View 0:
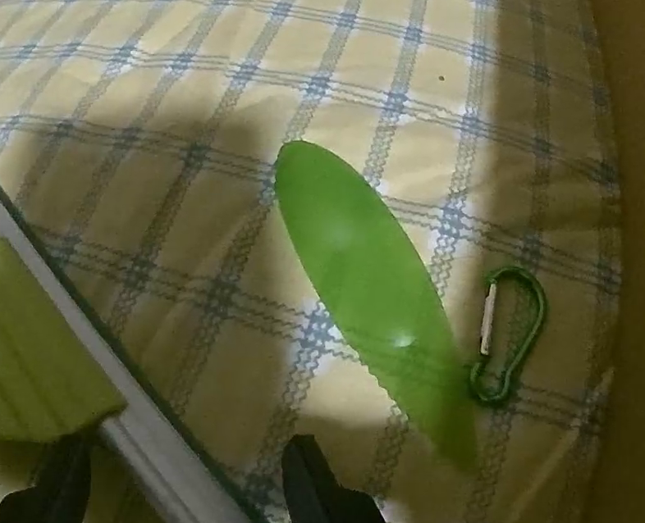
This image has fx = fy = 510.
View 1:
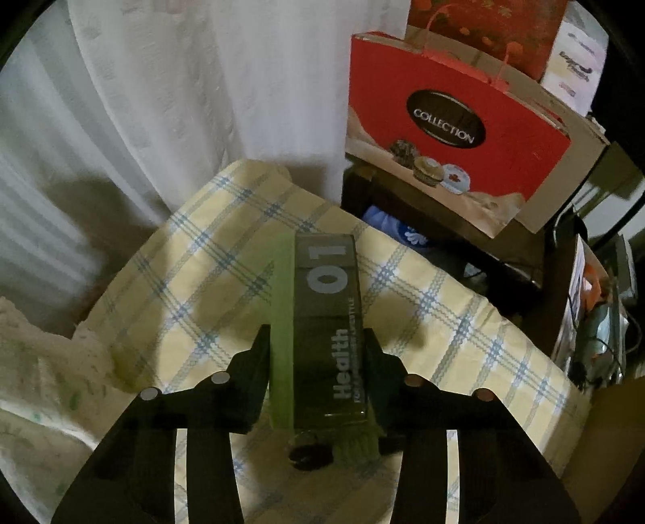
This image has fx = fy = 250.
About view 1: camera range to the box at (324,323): 0.104 metres
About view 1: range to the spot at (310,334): 0.101 metres
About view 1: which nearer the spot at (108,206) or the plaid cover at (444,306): the plaid cover at (444,306)
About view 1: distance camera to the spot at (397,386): 0.073 metres
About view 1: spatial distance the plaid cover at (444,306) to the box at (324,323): 0.074 metres
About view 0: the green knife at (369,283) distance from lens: 0.146 metres
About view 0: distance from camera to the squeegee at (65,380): 0.113 metres
